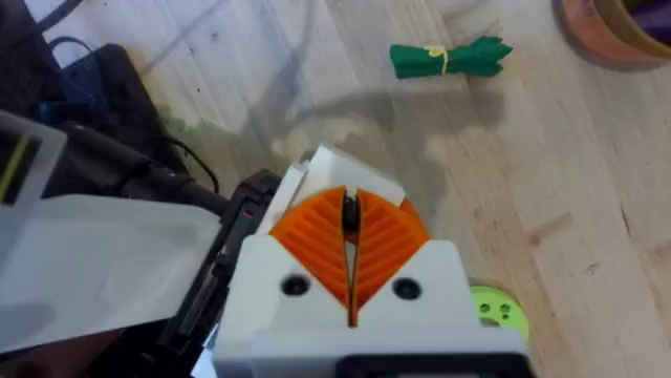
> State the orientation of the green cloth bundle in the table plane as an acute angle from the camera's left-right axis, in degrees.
1
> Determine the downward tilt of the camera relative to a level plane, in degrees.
76
